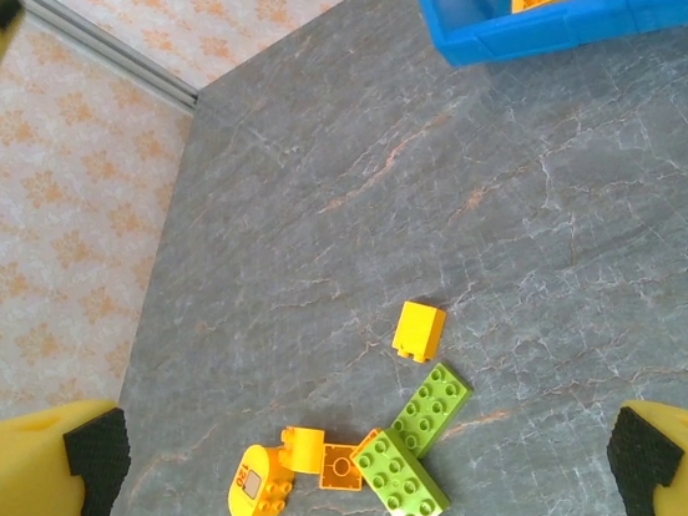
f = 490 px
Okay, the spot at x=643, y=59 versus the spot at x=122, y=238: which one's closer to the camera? the spot at x=643, y=59
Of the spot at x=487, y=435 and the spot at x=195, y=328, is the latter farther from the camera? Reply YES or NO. YES
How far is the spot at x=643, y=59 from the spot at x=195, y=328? 21.5 inches
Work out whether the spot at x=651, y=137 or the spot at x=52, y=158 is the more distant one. the spot at x=52, y=158
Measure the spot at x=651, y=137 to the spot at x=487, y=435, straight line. 9.0 inches
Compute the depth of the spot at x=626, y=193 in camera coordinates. 12.4 inches
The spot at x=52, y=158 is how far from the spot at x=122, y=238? 6.1 inches
